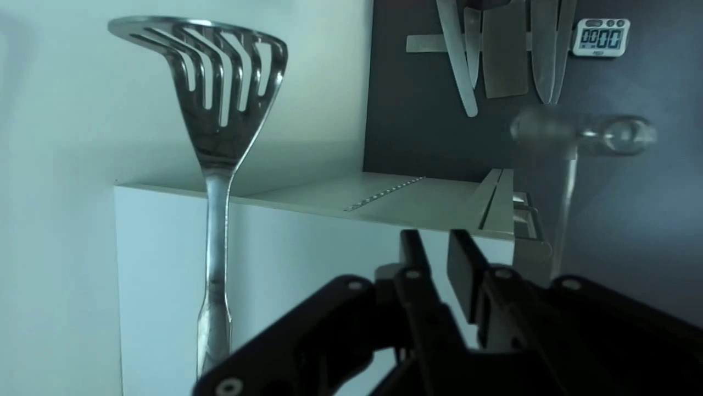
> Work out how far pixel (x=665, y=142) is from the camera's viewpoint. Tell me briefly.
Pixel (x=665, y=142) lies at roughly 72.6 centimetres from the camera.
> how far away is pixel (x=74, y=91) from the camera in this shot
Tell me briefly.
In this image, the depth of pixel (x=74, y=91) is roughly 30.5 centimetres.
> Give me the depth of the slotted spatula. Tell me briefly. It may not be in the frame, in which case answer "None".
In this image, the depth of the slotted spatula is roughly 22.6 centimetres.
> Give the pixel coordinates of the white cabinet. It may not be in the frame, in which case answer "None".
(x=176, y=264)
